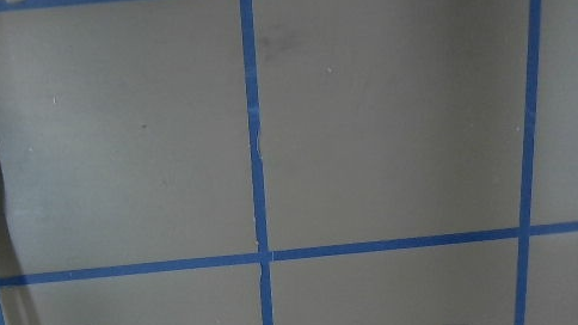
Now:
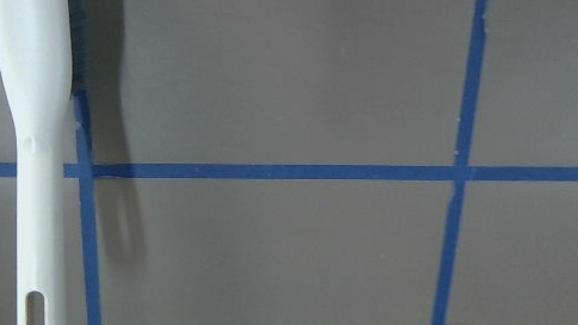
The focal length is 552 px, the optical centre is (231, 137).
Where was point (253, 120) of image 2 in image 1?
[106, 235]
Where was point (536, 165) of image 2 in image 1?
[319, 246]
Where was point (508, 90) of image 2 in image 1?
[286, 196]
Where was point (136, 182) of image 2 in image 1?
[28, 287]
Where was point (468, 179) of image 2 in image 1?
[271, 261]
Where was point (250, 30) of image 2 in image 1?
[93, 175]
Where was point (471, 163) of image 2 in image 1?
[270, 249]
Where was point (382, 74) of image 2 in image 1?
[193, 195]
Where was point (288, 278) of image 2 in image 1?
out of view
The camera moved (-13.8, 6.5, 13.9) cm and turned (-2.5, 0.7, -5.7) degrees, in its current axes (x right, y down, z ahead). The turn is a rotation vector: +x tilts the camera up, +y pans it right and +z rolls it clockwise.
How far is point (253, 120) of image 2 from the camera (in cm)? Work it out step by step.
In image 1: (106, 235)
Lens distortion: small
Without the rotation = (106, 235) rotated by (2.5, -0.7, 5.7) degrees = (92, 197)
Disparity in x = 92 - 253 = -161 px
Pixels from centre = 92 - 231 = -139 px
Depth = (focal length * move right - pixels from centre * move ahead) / disparity = (552 * (-13.8) - (-139) * 13.9) / (-161) = (-7617.6 - (-1932.1)) / (-161) = -5685.5 / (-161) = 35.3 cm
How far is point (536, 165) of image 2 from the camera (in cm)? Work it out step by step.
In image 1: (319, 246)
Lens distortion: small
Without the rotation = (319, 246) rotated by (2.5, -0.7, 5.7) degrees = (301, 229)
Disparity in x = 301 - 536 = -235 px
Pixels from centre = 301 - 231 = 70 px
Depth = (focal length * move right - pixels from centre * move ahead) / disparity = (552 * (-13.8) - 70 * 13.9) / (-235) = (-7617.6 - 973) / (-235) = -8590.6 / (-235) = 36.6 cm
